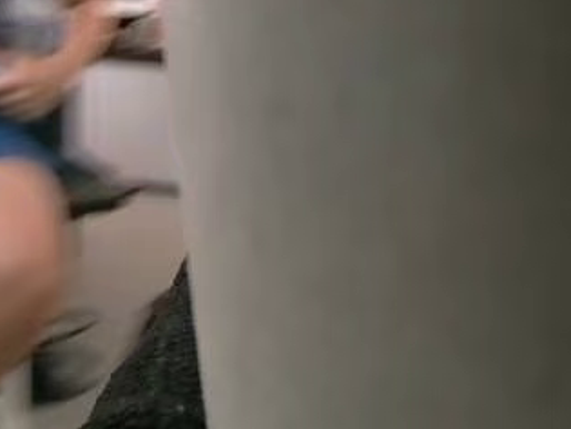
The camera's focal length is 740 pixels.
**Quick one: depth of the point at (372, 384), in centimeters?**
5.2 cm

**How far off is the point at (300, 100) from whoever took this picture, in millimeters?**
48 mm

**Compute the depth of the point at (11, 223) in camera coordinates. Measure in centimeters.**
101.9 cm

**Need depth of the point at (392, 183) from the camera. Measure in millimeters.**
46 mm

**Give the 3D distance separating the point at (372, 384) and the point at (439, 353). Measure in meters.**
0.006 m

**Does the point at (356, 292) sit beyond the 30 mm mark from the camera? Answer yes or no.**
Yes

